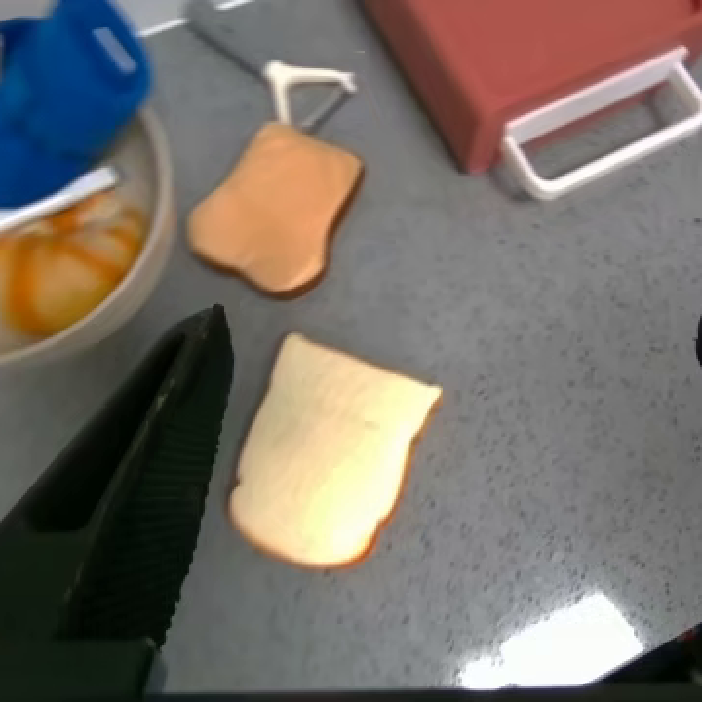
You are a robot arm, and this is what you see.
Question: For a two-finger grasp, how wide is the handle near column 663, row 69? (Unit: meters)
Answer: Probably around 0.060 m.

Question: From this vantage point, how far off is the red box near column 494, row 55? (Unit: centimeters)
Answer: Somewhere near 41.6 cm.

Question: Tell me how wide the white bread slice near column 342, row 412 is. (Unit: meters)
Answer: I'd estimate 0.100 m.

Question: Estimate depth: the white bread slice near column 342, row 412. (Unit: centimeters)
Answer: It's 40.0 cm away.

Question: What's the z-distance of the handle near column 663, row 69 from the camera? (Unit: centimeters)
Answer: It's 45.2 cm away.

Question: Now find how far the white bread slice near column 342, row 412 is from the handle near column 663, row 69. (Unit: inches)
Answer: Estimated: 13.2 in.

